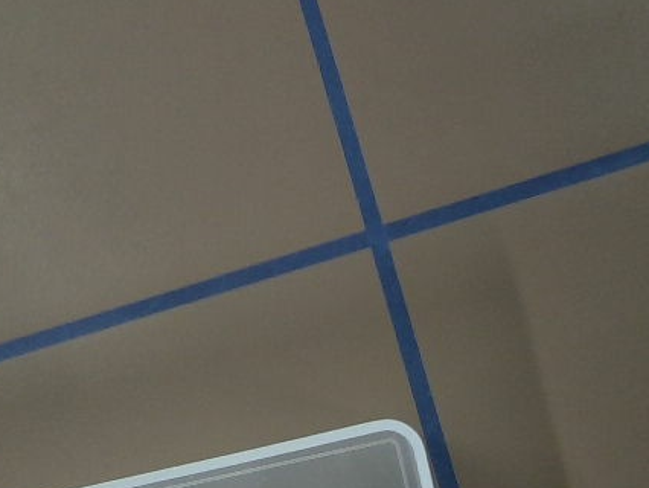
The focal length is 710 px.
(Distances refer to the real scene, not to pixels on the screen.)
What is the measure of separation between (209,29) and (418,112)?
0.435 ft

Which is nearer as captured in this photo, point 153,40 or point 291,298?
point 291,298

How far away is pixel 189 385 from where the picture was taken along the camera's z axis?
1.280 ft

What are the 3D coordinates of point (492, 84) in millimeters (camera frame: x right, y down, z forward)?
(92, -86, 394)

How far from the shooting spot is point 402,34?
40.6 centimetres

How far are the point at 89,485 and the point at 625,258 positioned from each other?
31.6 centimetres

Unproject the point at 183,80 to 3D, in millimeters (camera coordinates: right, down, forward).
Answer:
(-82, -95, 421)

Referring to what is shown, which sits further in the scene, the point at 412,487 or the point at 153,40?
the point at 153,40

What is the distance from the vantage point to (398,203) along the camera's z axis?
1.280 ft

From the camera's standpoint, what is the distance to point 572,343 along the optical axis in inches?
14.35

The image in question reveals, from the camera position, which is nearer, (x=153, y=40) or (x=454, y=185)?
(x=454, y=185)

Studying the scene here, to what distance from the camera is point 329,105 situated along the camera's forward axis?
1.331 ft

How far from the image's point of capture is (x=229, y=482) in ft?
1.234

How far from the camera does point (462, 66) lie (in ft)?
1.306

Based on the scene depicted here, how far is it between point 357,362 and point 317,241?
2.75 inches

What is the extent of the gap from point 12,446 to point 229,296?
153 millimetres

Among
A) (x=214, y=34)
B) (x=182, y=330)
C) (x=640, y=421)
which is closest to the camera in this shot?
(x=640, y=421)

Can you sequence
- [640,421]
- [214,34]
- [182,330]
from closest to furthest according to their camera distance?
[640,421] → [182,330] → [214,34]

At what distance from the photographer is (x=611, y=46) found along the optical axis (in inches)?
15.26

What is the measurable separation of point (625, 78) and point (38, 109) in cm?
33.5

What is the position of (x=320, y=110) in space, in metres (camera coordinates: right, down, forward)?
(-0.002, -0.075, 0.406)

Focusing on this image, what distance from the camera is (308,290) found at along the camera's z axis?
1.277 ft

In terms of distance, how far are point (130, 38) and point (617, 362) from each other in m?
0.329
